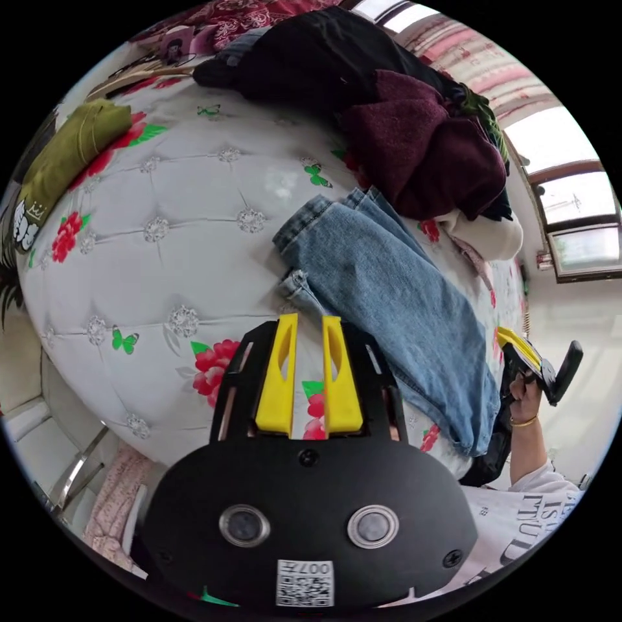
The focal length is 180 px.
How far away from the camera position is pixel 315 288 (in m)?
0.202

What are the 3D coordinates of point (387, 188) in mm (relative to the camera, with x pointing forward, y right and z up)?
(233, 116, 198)

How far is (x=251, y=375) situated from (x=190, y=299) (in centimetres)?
13.3

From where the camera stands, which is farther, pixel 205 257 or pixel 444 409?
pixel 444 409

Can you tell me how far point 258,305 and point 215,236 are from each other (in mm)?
91

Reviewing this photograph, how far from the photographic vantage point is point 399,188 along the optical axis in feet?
0.751

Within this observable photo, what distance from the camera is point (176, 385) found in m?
0.146

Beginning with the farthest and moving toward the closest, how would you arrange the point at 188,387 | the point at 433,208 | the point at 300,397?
the point at 433,208
the point at 300,397
the point at 188,387

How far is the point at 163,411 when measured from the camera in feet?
0.441

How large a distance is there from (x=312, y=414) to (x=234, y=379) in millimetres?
160

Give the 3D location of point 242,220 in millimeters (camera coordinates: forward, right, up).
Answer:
(181, -81, 106)

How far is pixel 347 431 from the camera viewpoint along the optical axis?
0.061m

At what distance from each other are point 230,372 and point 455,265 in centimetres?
48.3

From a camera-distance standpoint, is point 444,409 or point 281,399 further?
point 444,409

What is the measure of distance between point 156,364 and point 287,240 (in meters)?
0.191

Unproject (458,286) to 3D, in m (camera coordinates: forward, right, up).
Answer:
(0.345, 0.340, 0.066)

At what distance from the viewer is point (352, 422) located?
0.201 feet

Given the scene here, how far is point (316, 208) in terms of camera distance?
178mm

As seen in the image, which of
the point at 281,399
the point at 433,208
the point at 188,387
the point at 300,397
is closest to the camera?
the point at 281,399

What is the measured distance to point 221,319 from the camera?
171 millimetres

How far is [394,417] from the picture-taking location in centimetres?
6.3

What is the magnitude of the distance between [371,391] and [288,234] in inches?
6.78

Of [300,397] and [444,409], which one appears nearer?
[300,397]
